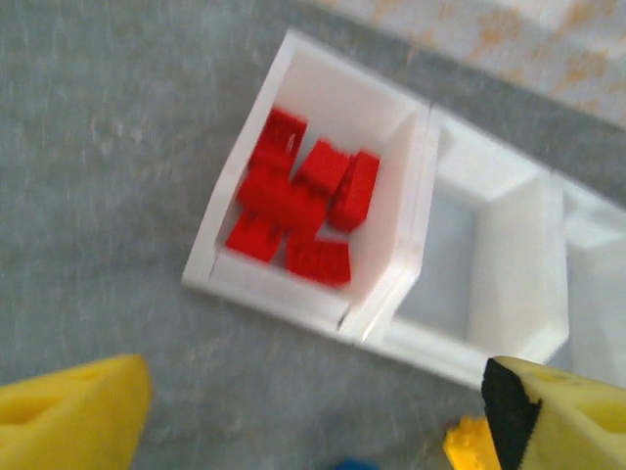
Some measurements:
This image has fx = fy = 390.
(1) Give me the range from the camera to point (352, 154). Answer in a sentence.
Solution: I'd say 33.9 centimetres.
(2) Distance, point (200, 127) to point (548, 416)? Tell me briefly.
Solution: Somewhere around 29.8 centimetres.
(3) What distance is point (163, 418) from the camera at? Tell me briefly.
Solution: 23.0 centimetres.
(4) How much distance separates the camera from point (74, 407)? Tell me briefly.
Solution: About 6.9 centimetres from the camera.
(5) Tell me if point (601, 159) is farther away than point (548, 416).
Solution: Yes.
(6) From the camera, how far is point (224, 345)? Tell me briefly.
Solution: About 25.7 centimetres from the camera.
